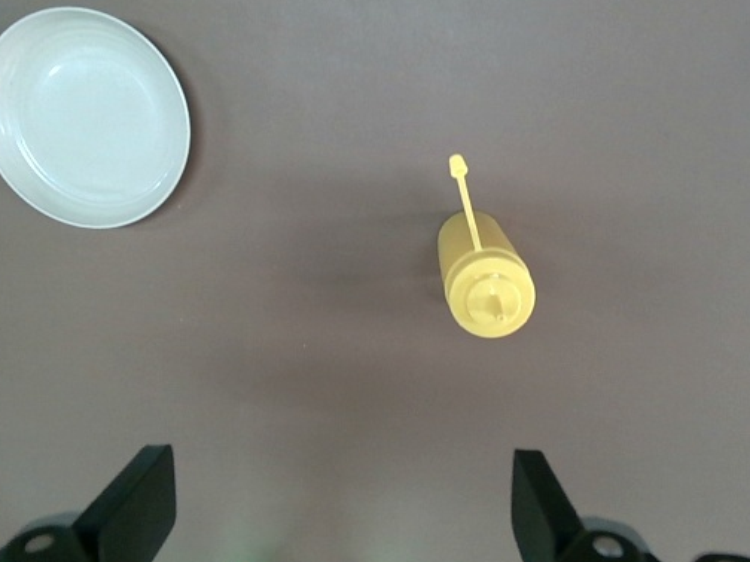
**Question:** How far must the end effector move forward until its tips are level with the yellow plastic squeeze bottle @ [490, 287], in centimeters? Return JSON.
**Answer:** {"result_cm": 24.0}

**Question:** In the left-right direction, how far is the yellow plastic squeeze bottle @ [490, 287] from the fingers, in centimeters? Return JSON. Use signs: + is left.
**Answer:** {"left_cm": -8.6}

